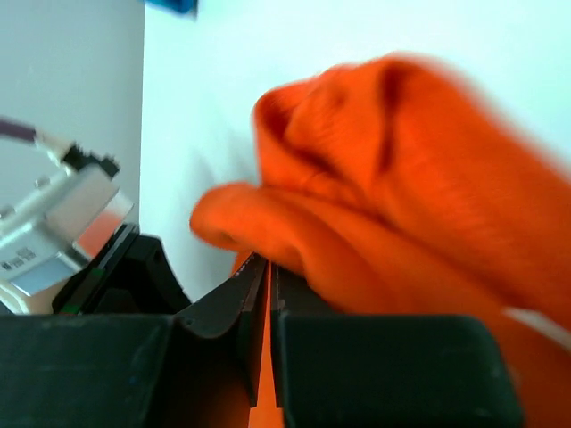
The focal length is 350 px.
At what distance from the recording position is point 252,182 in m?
0.212

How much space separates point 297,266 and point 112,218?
10.7cm

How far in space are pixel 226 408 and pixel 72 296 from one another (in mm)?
160

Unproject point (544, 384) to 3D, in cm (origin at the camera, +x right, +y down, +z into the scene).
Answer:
(6.0, 3.8, 8.0)

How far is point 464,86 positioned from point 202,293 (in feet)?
0.930

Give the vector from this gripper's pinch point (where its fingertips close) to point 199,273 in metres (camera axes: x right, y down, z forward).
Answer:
(-0.075, 0.034, 0.178)

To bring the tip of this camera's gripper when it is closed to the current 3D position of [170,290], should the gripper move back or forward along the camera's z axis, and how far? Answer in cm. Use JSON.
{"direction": "forward", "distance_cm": 8.7}

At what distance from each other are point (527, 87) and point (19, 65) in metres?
0.560

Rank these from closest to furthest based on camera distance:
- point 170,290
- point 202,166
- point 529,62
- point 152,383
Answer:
point 152,383
point 529,62
point 170,290
point 202,166

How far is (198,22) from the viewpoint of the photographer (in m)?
0.267

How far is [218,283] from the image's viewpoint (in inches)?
11.18

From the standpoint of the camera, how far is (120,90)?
1.634ft

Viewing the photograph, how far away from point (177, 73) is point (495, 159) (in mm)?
314

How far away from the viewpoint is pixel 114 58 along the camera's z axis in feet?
1.557

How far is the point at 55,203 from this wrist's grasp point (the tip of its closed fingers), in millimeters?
96

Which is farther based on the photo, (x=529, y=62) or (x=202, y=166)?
(x=202, y=166)

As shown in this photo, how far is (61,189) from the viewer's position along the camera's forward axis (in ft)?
0.511

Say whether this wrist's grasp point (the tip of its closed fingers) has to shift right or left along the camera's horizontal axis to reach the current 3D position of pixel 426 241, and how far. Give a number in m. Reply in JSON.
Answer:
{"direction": "right", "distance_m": 0.048}

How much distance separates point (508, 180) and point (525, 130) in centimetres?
1.2

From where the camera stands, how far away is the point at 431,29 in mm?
100

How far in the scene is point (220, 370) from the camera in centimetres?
5.4

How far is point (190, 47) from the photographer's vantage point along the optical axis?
0.950ft

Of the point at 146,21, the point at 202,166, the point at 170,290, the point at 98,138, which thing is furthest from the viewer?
the point at 98,138

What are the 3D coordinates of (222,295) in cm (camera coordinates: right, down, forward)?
(-1.7, 2.1, 9.4)

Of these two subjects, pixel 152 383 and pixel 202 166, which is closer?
pixel 152 383

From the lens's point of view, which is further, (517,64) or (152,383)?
(517,64)

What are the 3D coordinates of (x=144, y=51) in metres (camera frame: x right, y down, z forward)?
(-0.180, -0.216, 0.443)
